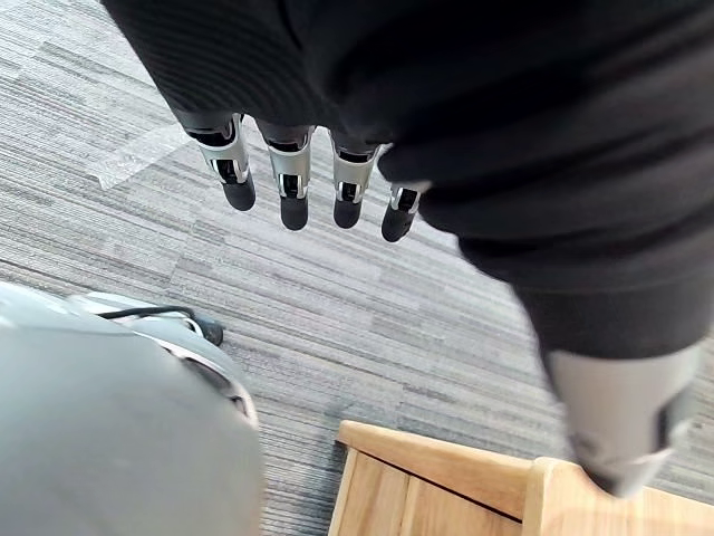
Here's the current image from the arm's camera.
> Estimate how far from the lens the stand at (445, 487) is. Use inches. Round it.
12 in
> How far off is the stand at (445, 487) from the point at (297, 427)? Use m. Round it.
0.34 m
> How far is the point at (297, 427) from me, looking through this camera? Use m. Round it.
0.58 m
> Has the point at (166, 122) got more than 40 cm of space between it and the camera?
yep
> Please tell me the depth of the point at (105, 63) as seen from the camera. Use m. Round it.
0.62 m
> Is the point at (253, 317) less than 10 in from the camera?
nope
